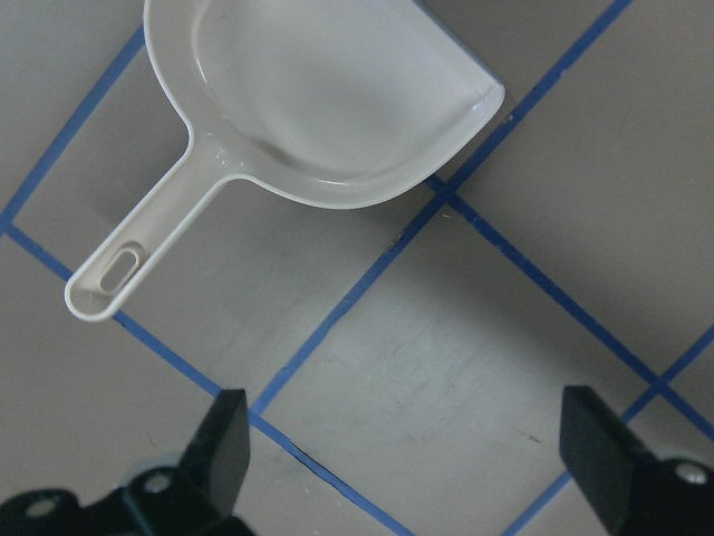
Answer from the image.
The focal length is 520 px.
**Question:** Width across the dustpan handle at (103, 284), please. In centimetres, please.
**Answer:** 3

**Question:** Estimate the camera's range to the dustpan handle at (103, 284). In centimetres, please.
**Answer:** 32

